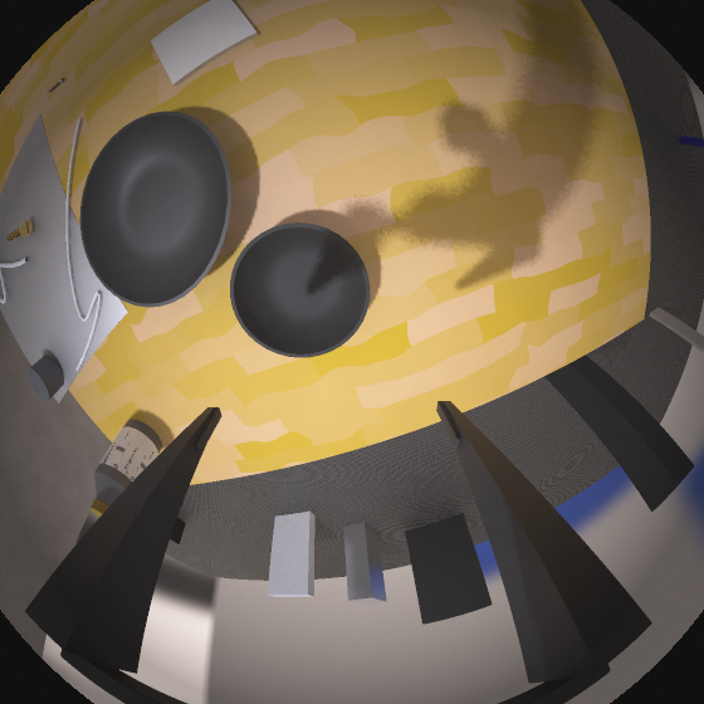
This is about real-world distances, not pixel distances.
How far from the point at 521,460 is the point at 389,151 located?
2516 mm

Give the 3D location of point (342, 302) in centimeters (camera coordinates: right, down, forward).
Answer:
(-0.7, -3.8, 20.3)

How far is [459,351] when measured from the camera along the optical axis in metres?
0.243

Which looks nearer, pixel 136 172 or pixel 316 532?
pixel 136 172

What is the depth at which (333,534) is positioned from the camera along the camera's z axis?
2299 mm

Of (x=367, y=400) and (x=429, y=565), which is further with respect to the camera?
(x=429, y=565)

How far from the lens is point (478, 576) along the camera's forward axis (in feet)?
5.455

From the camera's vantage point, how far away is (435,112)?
13.9 cm

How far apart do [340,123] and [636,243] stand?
0.369 m

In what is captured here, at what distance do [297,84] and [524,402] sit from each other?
1935mm

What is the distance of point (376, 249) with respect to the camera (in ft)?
0.634

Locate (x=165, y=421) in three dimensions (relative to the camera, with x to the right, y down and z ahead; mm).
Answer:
(-226, 84, 267)

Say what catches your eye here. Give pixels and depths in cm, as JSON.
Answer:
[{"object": "cylinder", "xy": [50, 377], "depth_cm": 20.0}, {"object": "bowl", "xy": [299, 289], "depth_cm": 20.1}, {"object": "bottle", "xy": [123, 463], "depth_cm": 21.2}]

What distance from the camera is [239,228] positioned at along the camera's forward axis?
177 mm

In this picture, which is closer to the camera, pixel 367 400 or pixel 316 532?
pixel 367 400

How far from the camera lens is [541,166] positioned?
6.14 inches

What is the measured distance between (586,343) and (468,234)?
226 millimetres

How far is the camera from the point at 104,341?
0.210m
